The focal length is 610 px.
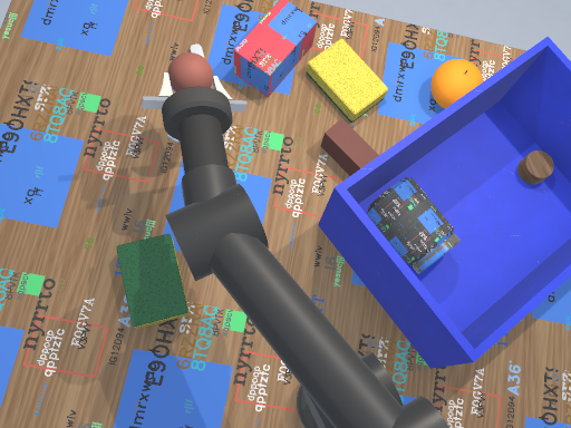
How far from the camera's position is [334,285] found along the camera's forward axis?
2.855 ft

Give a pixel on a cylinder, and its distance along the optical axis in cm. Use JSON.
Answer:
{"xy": [535, 167], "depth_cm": 90.8}

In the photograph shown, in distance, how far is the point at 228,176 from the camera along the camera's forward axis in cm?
70.0

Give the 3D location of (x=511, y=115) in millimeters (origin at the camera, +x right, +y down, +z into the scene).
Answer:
(367, -161, 965)

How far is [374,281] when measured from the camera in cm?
82.4

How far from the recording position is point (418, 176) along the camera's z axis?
36.37 inches

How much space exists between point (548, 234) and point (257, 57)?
51.5cm

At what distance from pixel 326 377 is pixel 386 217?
1.031ft

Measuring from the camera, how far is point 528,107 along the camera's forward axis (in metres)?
0.920

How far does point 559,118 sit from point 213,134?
0.514m

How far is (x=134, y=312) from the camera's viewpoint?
81.4 cm

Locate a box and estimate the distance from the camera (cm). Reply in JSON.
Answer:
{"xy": [274, 47], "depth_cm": 89.5}

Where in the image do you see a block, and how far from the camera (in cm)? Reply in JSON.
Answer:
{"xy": [347, 147], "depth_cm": 87.7}

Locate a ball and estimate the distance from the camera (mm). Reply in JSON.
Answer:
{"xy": [190, 71], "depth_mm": 765}

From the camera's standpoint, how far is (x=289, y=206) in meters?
0.900

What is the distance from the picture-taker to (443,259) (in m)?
0.889

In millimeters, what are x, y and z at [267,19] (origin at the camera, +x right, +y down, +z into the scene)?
(-26, -287, 907)
